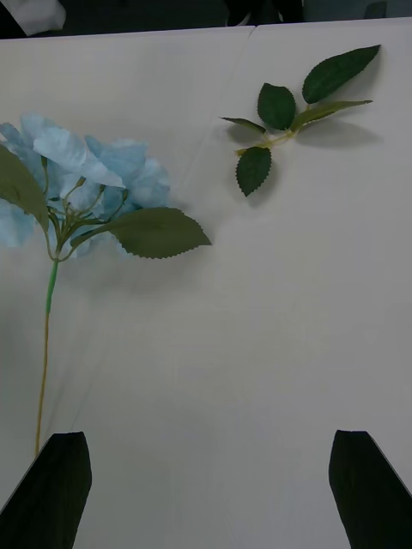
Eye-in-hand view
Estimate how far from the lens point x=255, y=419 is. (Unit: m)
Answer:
0.232
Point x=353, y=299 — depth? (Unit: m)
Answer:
0.229
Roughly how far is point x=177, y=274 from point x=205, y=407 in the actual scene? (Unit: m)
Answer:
0.109
